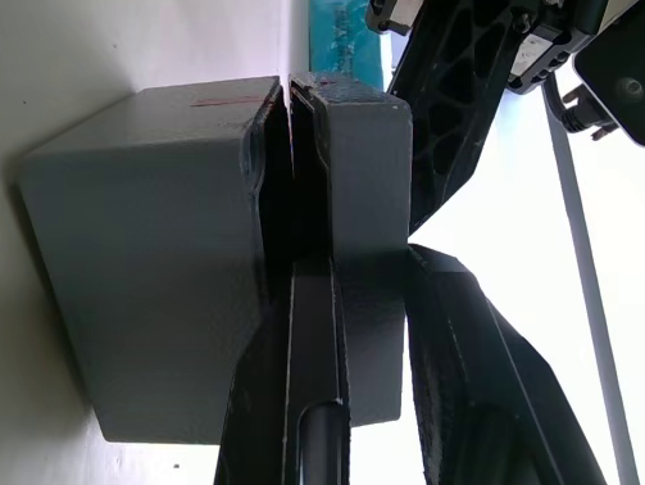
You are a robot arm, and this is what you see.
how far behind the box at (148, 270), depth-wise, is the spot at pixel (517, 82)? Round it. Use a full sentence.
Compared with the box at (148, 270), the spot at pixel (517, 82) is farther from the lens by 3 inches.
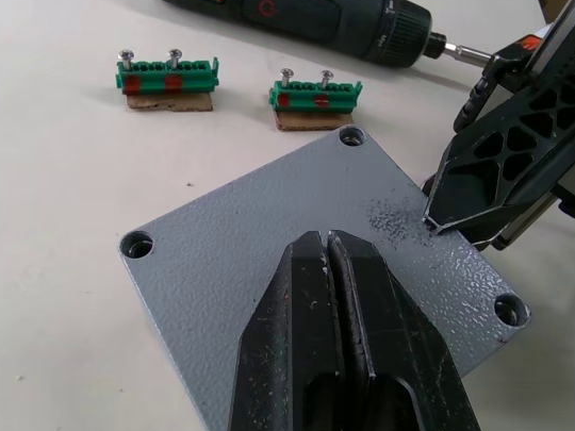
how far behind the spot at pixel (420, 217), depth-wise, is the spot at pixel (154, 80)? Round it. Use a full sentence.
Compared with the spot at pixel (420, 217), the spot at pixel (154, 80) is farther from the lens by 3 inches.
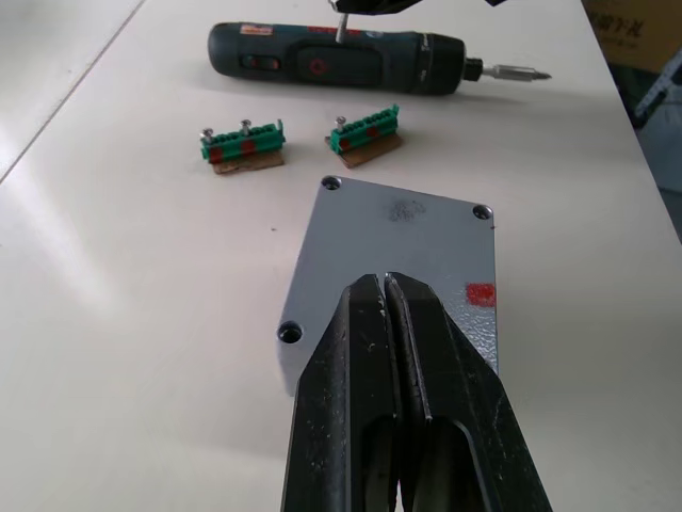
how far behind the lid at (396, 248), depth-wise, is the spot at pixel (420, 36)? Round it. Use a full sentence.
Compared with the lid at (396, 248), the spot at pixel (420, 36) is farther from the lens by 5 inches.
